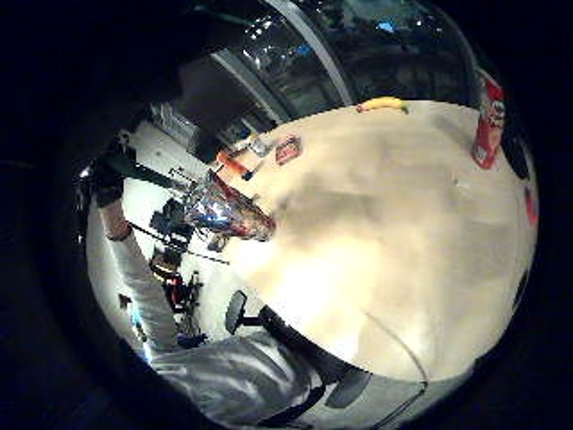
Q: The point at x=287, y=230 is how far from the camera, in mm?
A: Maybe 359 millimetres.
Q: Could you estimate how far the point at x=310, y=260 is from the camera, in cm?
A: Somewhere near 28 centimetres.
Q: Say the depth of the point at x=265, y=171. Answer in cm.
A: The camera is 60 centimetres from the point at x=265, y=171.
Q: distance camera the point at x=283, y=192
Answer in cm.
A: Its depth is about 45 centimetres.
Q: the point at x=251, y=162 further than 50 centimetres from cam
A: Yes
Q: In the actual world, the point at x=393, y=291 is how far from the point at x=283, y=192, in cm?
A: Just about 38 centimetres.
